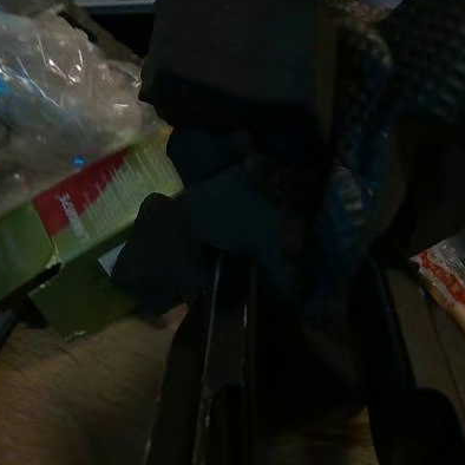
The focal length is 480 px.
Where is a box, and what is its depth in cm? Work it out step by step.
Location: (43, 251)
Opposite edges: (45, 192), (117, 318)
Size in pixels = √((117 - 45)² + (318 - 192)²) = 145 px
Actual size ≈ 4.8 cm
Distance = focal length · actual size / size in pixels = 480 · 4.8 / 145 = 15.9 cm
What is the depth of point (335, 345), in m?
0.081
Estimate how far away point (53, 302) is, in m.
0.145
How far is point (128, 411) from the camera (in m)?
0.137
